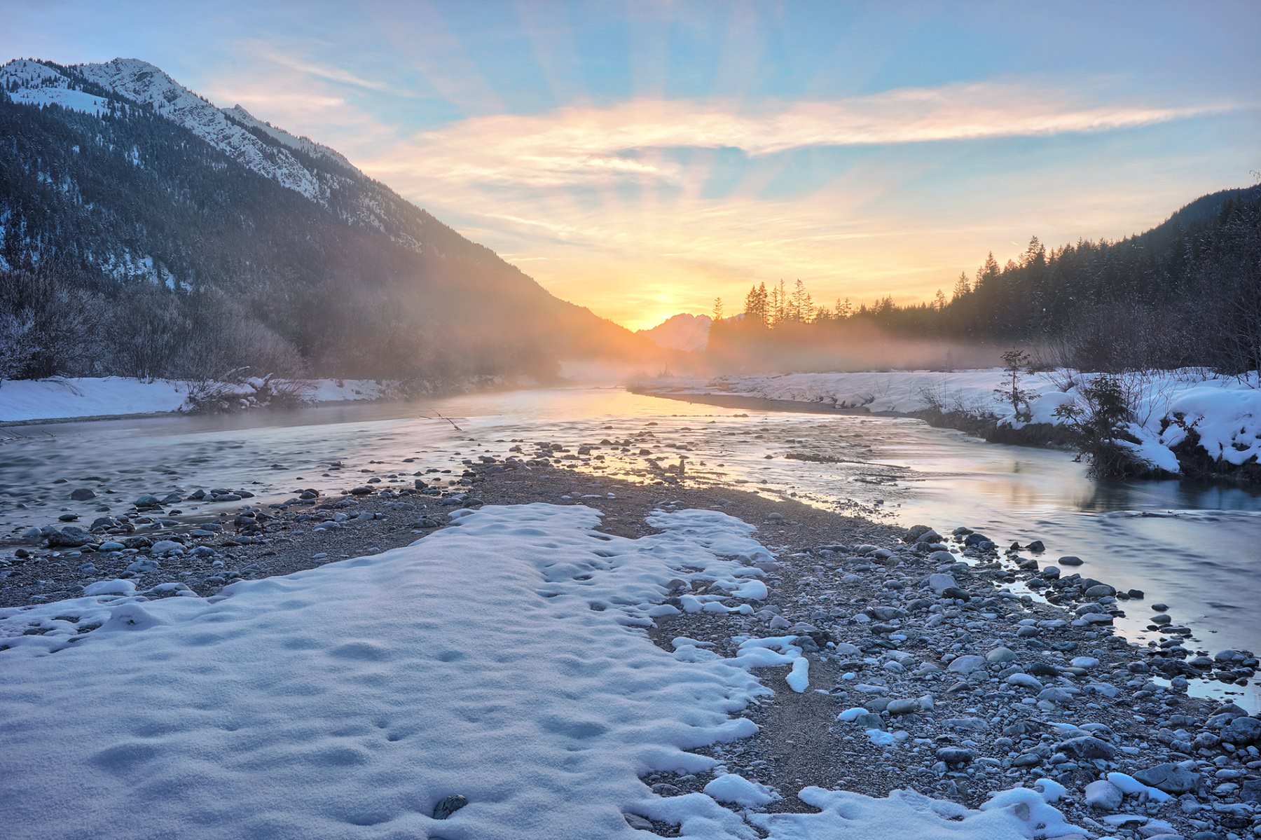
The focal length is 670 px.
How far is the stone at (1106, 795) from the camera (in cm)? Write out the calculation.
Edge pixels: (1085, 795), (1123, 795)
True span ≈ 21.3 cm
Apparent span = 1123 − 1085 = 38 px
Distance from the camera = focal length × true span / apparent span = 670 × 21.3 / 38 = 375.6 cm
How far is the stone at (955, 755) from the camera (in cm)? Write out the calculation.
Edge pixels: (935, 755), (974, 755)
True span ≈ 23.9 cm
Apparent span = 974 − 935 = 39 px
Distance from the camera = focal length × true span / apparent span = 670 × 23.9 / 39 = 410.6 cm
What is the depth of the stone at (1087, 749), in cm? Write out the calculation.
Edge pixels: (1060, 746), (1114, 749)
True span ≈ 34.1 cm
Apparent span = √((1114 − 1060)² + (749 − 746)²) = 54 px
Distance from the camera = focal length × true span / apparent span = 670 × 34.1 / 54 = 423.1 cm
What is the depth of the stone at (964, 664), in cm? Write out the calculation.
Edge pixels: (949, 664), (984, 666)
True span ≈ 28.7 cm
Apparent span = √((984 − 949)² + (666 − 664)²) = 35 px
Distance from the camera = focal length × true span / apparent span = 670 × 28.7 / 35 = 549.4 cm
